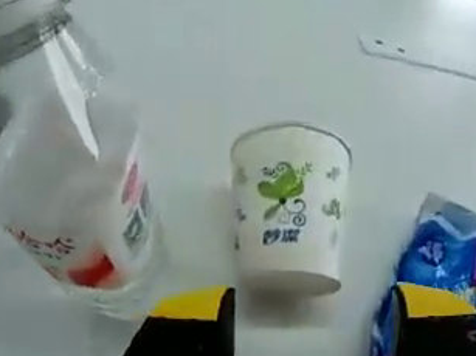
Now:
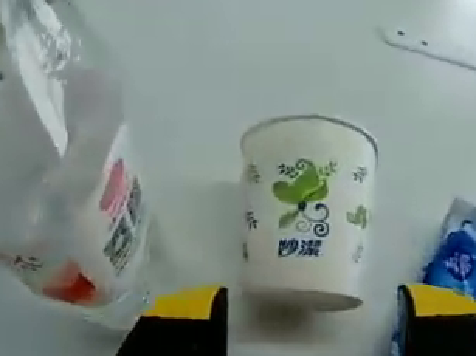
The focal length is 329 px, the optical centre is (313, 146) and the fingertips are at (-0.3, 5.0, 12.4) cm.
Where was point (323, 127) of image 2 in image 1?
[300, 134]
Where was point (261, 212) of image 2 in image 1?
[248, 208]
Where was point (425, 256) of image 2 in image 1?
[400, 244]
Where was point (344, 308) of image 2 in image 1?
[326, 292]
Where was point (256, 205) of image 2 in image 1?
[244, 202]
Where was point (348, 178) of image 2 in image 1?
[322, 177]
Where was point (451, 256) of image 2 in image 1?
[425, 244]
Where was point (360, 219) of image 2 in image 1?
[334, 210]
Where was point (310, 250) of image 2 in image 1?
[290, 237]
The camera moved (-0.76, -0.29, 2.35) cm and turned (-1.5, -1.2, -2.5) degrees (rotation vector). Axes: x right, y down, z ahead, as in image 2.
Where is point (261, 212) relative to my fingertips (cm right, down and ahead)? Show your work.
Match in image 1: (248, 208)
Lens distortion: small
Corrected for the turn = (248, 208) rotated by (1.5, 1.2, 2.5) degrees = (253, 196)
Shift in y = 196 − 212 = -16 px
Pixels from centre = 196 − 146 = 50 px
Depth = (focal length × move down − pixels from centre × move ahead) ÷ shift = (329 × (-0.29) − 50 × 2.35) ÷ (-16) = (-95.41 − 117.5) ÷ (-16) = -212.91 ÷ (-16) = 13.3 cm
Right of the camera ≈ -2.2 cm
Down from the camera ≈ 2.8 cm
From the fingertips = (right, down, depth) − fingertips = (-2.2, 2.8, 13.3) − (-0.3, 5.0, 12.4) = (-1.9, -2.2, 0.9) cm
Between the fingers? no
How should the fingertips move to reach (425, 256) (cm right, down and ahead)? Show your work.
Match in image 1: (400, 244)
Lens distortion: too large to triangulate
Estimated depth ≈ 18.8 cm
Right of the camera ≈ 7.0 cm
Down from the camera ≈ 6.8 cm
From the fingertips = (right, down, depth) − fingertips = (7.0, 6.8, 18.8) − (-0.3, 5.0, 12.4) = (7.3, 1.8, 6.4) cm
Between the fingers? no
